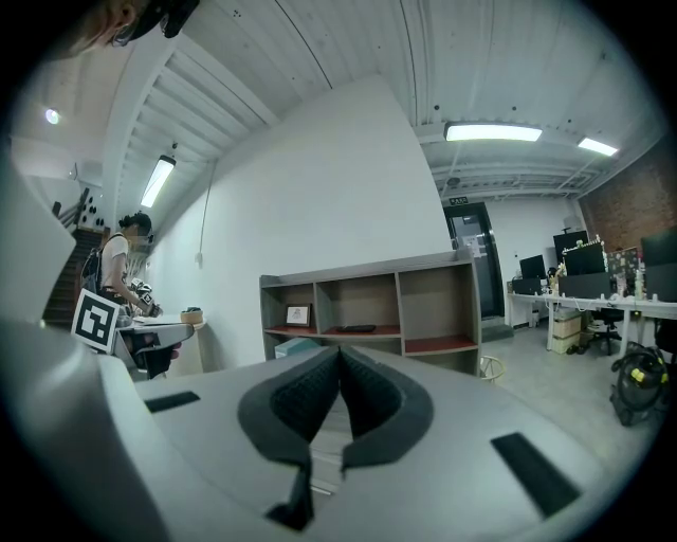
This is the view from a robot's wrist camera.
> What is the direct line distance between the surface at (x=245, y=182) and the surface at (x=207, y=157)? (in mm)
1056
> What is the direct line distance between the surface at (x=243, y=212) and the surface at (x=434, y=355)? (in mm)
1424
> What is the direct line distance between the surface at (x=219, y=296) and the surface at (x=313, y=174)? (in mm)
1136
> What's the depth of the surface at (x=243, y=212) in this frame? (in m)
1.054
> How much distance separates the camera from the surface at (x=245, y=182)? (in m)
1.099
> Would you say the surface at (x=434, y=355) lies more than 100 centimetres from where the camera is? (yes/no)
no
